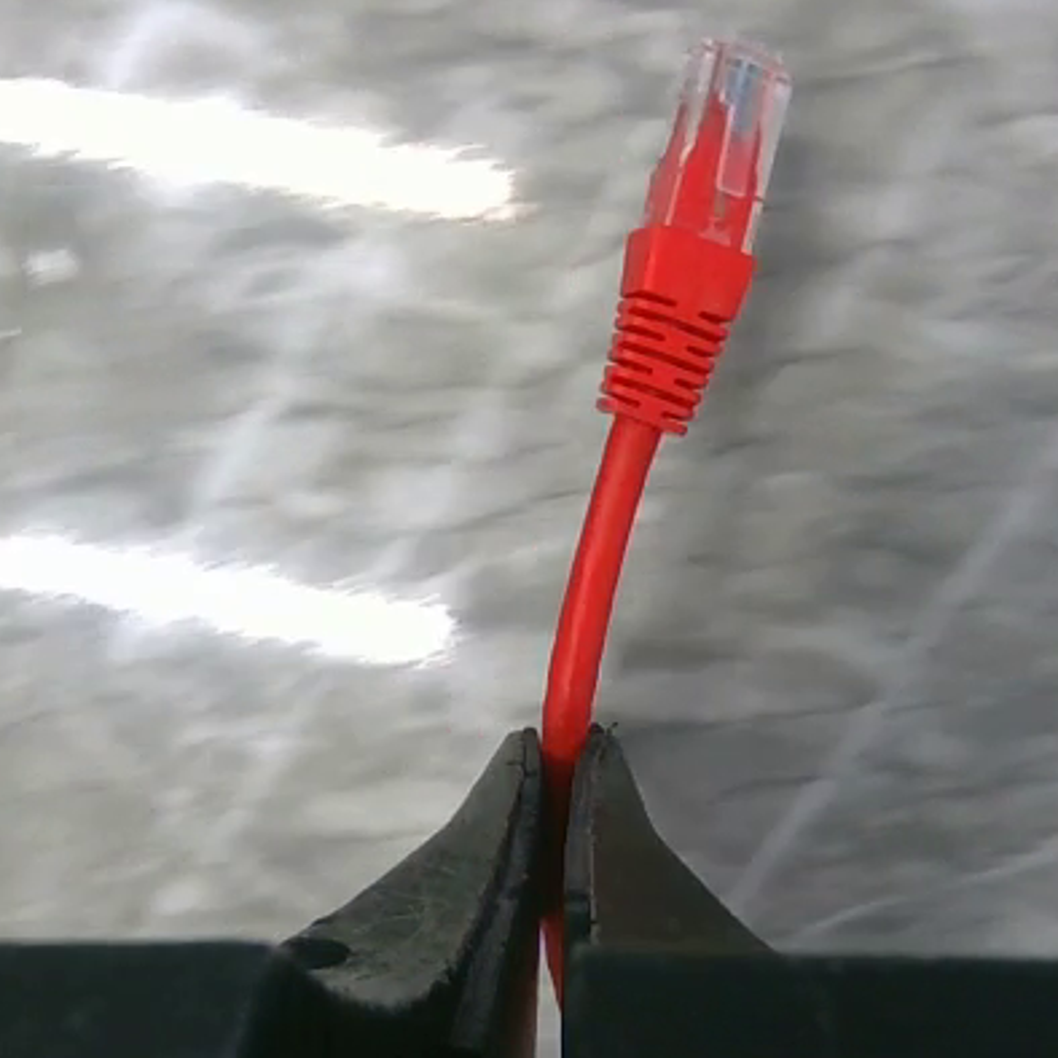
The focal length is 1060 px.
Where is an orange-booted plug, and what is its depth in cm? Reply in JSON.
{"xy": [691, 248], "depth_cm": 12.2}
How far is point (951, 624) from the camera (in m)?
0.162
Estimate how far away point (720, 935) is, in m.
0.081
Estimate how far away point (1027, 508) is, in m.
0.157
